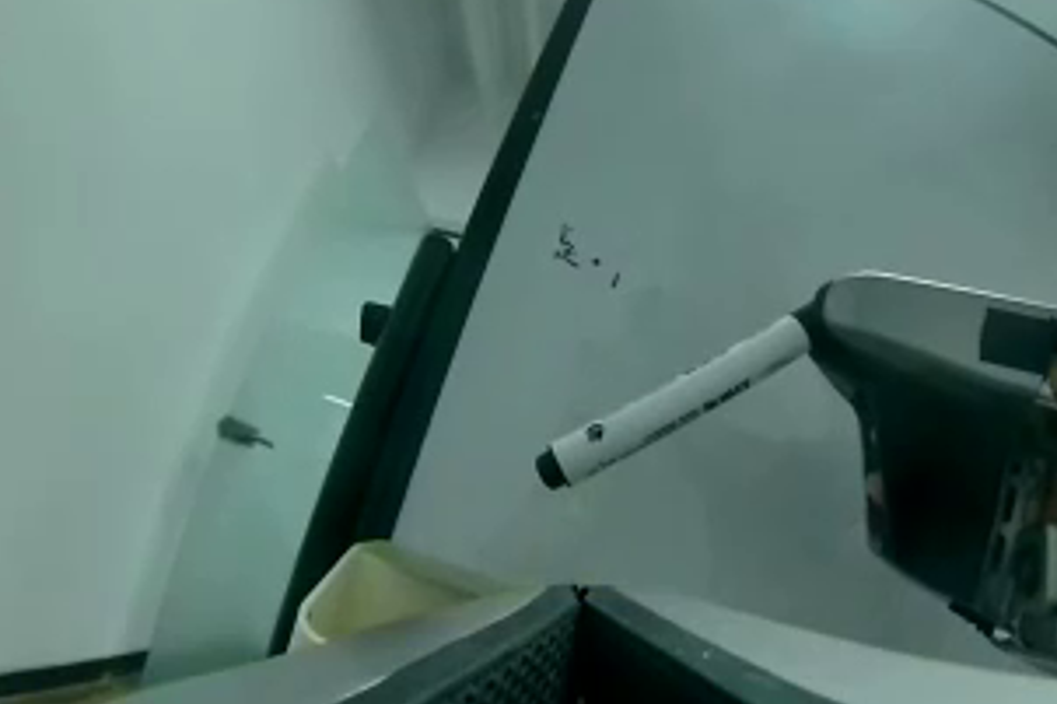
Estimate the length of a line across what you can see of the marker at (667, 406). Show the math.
Real span ≈ 11.0 cm
Edges: (539, 476), (804, 333)
Span in pixels = √((804 − 539)² + (476 − 333)²) = 301 px
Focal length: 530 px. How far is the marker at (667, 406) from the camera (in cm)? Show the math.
Depth = focal length × real span ÷ span in pixels = 530 × 11.0 ÷ 301 = 19.4 cm
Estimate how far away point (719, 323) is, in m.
0.316
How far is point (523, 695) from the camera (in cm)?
8.4
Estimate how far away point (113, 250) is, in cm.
116.5
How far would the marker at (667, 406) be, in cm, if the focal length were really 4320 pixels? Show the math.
Depth = focal length × real span ÷ span in pixels = 4320 × 11.0 ÷ 301 = 157.9 cm
